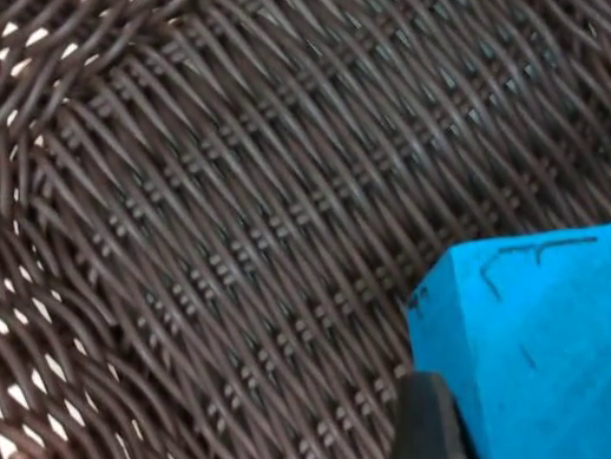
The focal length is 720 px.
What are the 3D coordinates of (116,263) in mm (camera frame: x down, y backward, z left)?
(8, -170, 44)

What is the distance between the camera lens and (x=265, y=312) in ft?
0.54

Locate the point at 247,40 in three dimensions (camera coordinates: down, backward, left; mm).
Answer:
(-44, -169, 14)

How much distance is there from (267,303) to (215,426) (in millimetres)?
30

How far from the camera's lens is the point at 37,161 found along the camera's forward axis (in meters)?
0.17

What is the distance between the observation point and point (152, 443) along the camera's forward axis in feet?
0.53

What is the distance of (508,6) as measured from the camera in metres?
0.16

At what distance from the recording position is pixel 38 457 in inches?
5.53

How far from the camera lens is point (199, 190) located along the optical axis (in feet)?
0.55

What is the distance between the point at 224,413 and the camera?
16.4 centimetres

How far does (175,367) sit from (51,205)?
0.158 feet

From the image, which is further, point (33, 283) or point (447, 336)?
point (33, 283)

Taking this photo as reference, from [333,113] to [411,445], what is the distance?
0.313ft

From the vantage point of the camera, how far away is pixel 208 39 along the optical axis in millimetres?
170

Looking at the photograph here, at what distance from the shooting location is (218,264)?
6.58 inches

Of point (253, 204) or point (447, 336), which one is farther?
point (253, 204)

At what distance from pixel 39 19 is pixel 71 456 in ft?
0.30

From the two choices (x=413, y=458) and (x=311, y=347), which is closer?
(x=413, y=458)

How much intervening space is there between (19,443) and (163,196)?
0.06m

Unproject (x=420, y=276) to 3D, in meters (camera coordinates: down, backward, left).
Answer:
(0.011, -0.160, -0.026)
